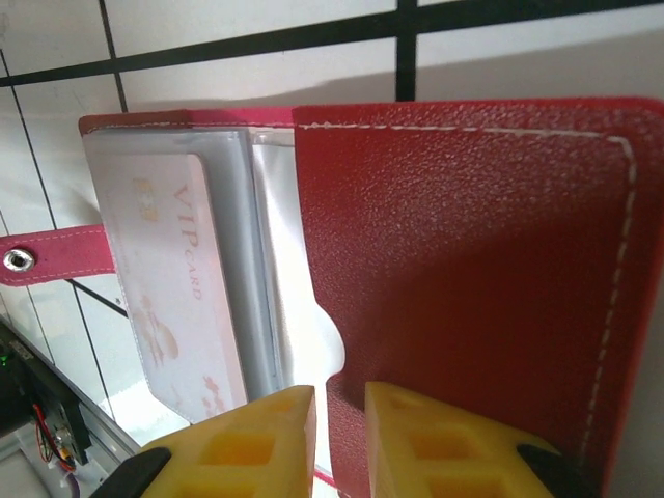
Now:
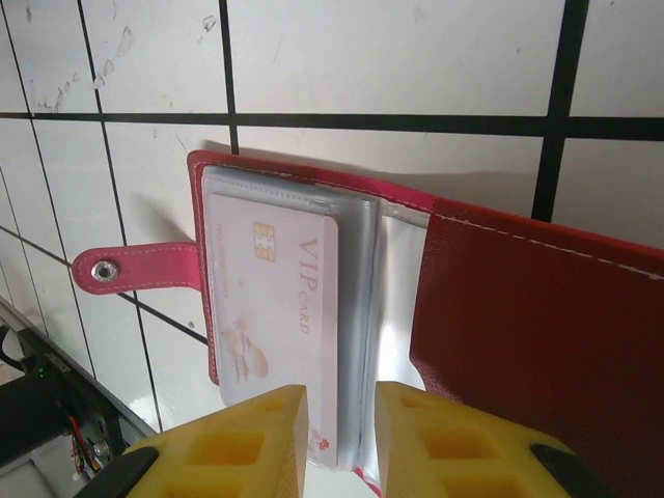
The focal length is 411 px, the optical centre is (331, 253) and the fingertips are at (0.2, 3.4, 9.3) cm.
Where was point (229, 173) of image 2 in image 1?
[112, 132]
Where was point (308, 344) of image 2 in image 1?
[204, 312]
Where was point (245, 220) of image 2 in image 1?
[125, 179]
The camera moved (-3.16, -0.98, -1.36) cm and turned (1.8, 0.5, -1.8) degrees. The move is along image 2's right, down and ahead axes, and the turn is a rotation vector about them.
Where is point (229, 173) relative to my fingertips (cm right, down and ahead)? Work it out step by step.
Same point in image 1: (112, 132)
Lens distortion: small
Without the rotation = (112, 132) rotated by (-1.8, -0.5, 1.8) degrees = (113, 139)
Parallax in x = 113 - 229 = -116 px
Pixels from centre = 113 - 331 = -218 px
Depth = (focal length * move right - pixels from centre * move ahead) / parallax = (411 * (-3.16) - (-218) * (-1.36)) / (-116) = (-1298.76 - 296.48) / (-116) = -1595.24 / (-116) = 13.8 cm
Right of the camera = (x - centre x) * depth / focal length = (229 - 331) * 13.8 / 411 = -3.4 cm
Down from the camera = (y - centre y) * depth / focal length = (173 - 253) * 13.8 / 411 = -2.7 cm
Offset = (right, down, depth) - fingertips = (-3.4, -2.7, 13.8) - (0.2, 3.4, 9.3) = (-3.6, -6.1, 4.5) cm
Is that point where the fingertips would close? no
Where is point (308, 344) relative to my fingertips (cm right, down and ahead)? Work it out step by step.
Same point in image 1: (204, 312)
Lens distortion: small
Without the rotation = (204, 312) rotated by (-1.8, -0.5, 1.8) degrees = (197, 321)
Parallax in x = 197 - 308 = -111 px
Pixels from centre = 197 - 331 = -134 px
Depth = (focal length * move right - pixels from centre * move ahead) / parallax = (411 * (-3.16) - (-134) * (-1.36)) / (-111) = (-1298.76 - 182.24) / (-111) = -1481 / (-111) = 13.3 cm
Right of the camera = (x - centre x) * depth / focal length = (308 - 331) * 13.3 / 411 = -0.7 cm
Down from the camera = (y - centre y) * depth / focal length = (344 - 253) * 13.3 / 411 = 2.9 cm
Offset = (right, down, depth) - fingertips = (-0.7, 2.9, 13.3) - (0.2, 3.4, 9.3) = (-0.9, -0.5, 4.0) cm
Is that point where the fingertips would close? no
